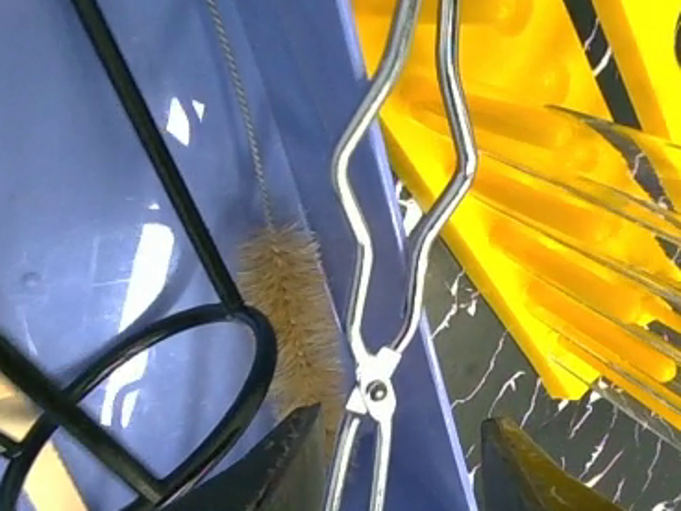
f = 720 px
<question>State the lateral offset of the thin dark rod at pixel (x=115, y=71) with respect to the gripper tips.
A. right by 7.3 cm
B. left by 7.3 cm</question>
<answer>B</answer>
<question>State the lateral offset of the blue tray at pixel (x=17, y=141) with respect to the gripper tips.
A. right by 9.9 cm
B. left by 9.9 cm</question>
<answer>B</answer>
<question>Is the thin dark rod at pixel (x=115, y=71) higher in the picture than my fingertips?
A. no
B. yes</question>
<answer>B</answer>
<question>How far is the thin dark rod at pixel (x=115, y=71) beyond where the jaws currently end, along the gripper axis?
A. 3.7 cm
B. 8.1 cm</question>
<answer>B</answer>
